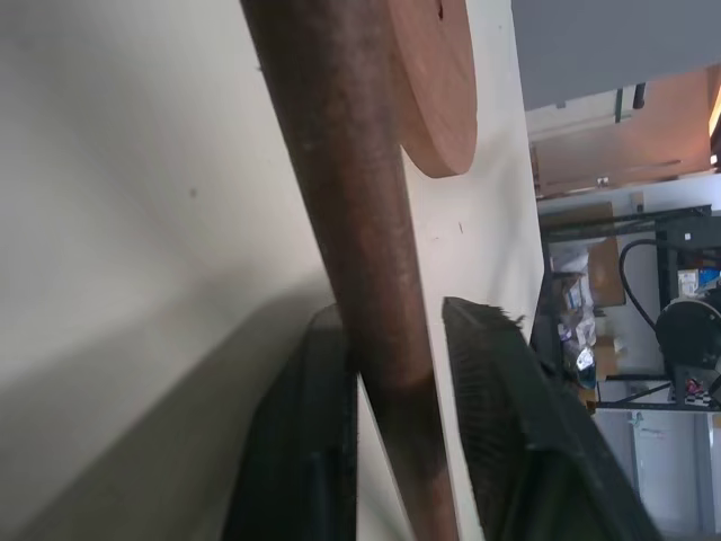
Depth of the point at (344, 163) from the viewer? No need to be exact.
2 inches

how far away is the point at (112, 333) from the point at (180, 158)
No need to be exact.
1 inch

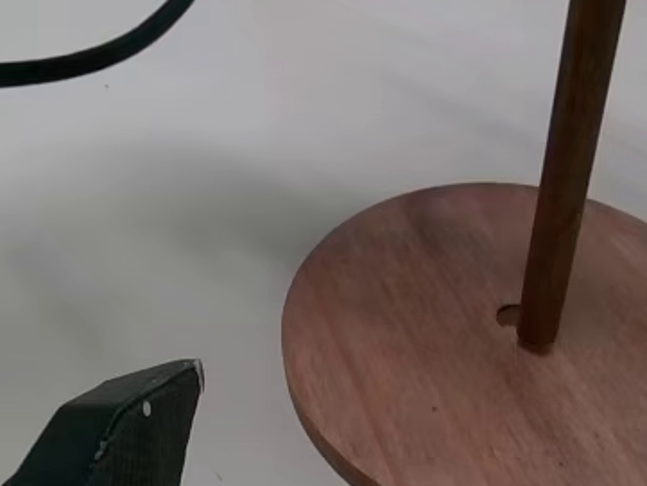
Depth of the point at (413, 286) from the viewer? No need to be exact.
9 inches

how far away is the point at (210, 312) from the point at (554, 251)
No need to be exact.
4 inches

